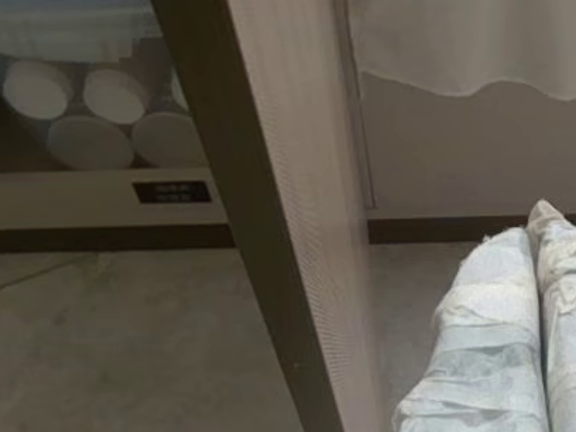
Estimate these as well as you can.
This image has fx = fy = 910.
Q: Does the gap between the lens and the spot at (50, 204) exceed 0.46 m? Answer in JSON.
A: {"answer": true}
Q: The spot at (40, 64): more than 2 m from the lens or not? Answer in JSON.
A: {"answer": false}
Q: I want to know how far the spot at (154, 333) is from the camera. Answer in meters. Answer in JSON.
A: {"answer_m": 0.949}
Q: i need the depth for the spot at (158, 223)
Answer in meters. Answer in JSON.
A: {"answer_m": 0.968}
Q: depth of the spot at (520, 180)
Answer in meters. Answer in JSON.
A: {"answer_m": 0.875}
Q: Judging by depth only, is the spot at (177, 23) nearer to the viewer than the spot at (119, 280)? Answer in JSON.
A: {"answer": true}
